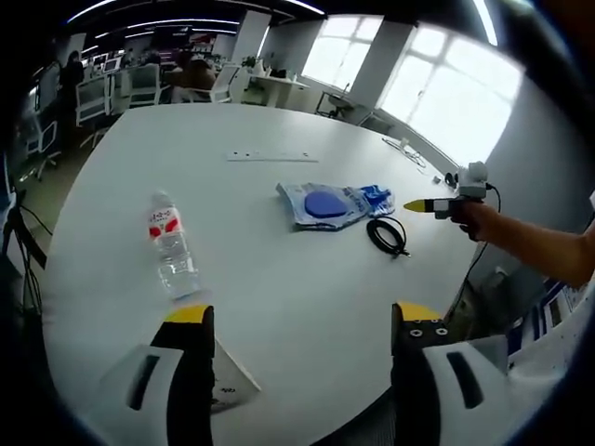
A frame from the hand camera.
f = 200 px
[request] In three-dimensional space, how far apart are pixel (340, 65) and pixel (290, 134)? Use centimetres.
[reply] Best guess: 339.1 centimetres.
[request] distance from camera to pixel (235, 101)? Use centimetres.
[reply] 249.5 centimetres, roughly.
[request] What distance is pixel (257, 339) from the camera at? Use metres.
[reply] 0.206 metres.
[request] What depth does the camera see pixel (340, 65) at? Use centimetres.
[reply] 278.5 centimetres.
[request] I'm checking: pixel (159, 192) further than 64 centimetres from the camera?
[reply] no
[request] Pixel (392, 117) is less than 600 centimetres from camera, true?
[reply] yes
